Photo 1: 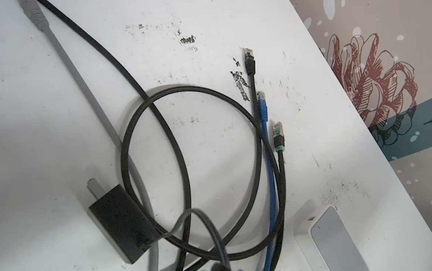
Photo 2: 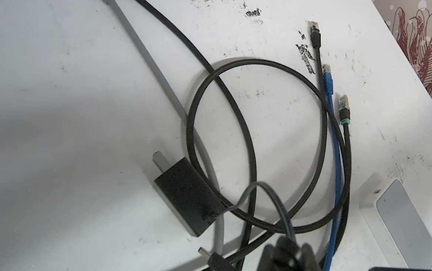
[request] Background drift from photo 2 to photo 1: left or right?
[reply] Left.
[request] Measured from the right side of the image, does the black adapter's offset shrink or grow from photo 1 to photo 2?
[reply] Shrink.
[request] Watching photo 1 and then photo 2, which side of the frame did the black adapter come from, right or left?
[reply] Left.
